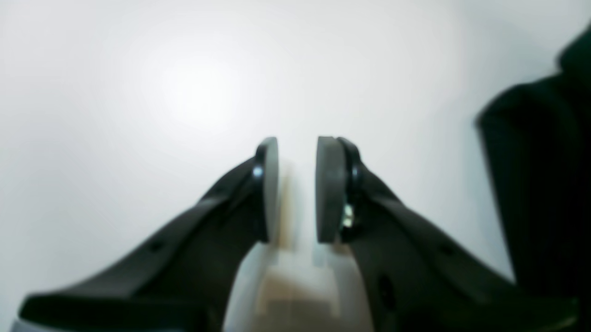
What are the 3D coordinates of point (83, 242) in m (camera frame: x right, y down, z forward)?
(-0.112, 0.038, 0.128)

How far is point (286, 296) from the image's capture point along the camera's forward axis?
139 mm

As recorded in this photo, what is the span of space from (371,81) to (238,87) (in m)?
0.077

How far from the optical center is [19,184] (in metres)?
0.126

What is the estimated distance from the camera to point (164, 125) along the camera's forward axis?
0.138m

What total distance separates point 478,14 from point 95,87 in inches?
8.87

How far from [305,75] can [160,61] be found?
80 mm

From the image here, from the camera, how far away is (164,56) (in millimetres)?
137

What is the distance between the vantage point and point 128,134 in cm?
13.4

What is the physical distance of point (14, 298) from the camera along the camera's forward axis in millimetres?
125

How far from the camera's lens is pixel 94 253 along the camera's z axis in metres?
0.129

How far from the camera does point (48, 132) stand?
129 mm

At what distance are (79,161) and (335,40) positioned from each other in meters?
0.154

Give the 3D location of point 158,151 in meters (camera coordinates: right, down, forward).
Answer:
(-0.078, -0.009, 0.137)

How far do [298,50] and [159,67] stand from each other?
7.8 centimetres

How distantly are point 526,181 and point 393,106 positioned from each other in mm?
87

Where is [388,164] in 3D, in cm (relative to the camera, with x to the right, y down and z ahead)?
(5.1, -0.2, 14.6)

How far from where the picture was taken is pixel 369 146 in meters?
0.146
